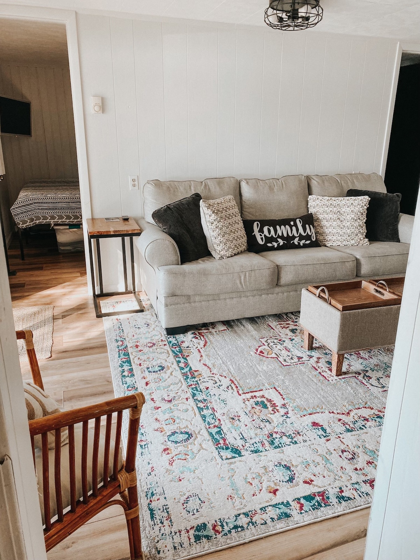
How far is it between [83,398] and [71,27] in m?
2.78

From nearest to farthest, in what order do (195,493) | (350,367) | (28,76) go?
(195,493)
(350,367)
(28,76)

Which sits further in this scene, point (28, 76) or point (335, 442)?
point (28, 76)

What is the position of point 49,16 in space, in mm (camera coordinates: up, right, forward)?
(1984, -1212, 3211)

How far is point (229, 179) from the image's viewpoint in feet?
12.5

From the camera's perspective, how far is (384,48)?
416 cm

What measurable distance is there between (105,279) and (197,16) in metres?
2.34

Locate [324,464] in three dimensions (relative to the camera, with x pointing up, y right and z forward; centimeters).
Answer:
(-82, 51, 188)

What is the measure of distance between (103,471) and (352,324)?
1655 millimetres

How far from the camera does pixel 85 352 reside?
9.46 ft

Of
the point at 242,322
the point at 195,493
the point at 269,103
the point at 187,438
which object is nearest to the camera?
the point at 195,493

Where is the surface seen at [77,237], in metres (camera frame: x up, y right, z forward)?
(0.53, -1.65, 5.28)

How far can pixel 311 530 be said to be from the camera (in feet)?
5.21

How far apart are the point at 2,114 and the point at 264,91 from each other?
388 cm

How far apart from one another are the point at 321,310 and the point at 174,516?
1.44 m

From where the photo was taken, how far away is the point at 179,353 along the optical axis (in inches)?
112

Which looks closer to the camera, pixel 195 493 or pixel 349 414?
pixel 195 493

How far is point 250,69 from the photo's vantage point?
382 centimetres

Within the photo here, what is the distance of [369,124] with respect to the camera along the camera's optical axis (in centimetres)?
435

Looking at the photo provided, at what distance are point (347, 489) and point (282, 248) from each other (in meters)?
2.15

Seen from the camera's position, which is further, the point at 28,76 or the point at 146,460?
the point at 28,76

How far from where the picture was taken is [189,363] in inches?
107

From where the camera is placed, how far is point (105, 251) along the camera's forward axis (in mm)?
3879
